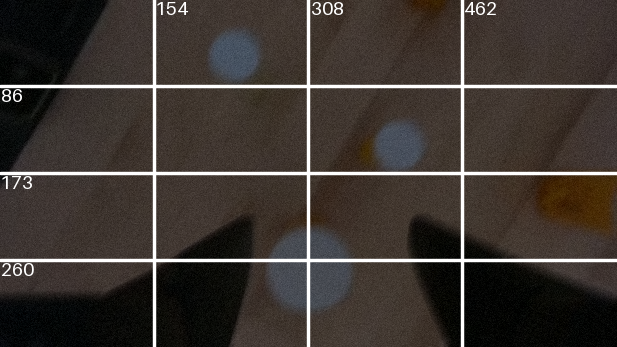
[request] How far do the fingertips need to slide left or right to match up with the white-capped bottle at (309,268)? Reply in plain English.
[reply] Approximately 1.0 centimetres to the left.
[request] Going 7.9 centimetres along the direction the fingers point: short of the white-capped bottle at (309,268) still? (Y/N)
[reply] N.
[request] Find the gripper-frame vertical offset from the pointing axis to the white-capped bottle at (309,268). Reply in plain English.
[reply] That's 4.4 centimetres down, gripper frame.
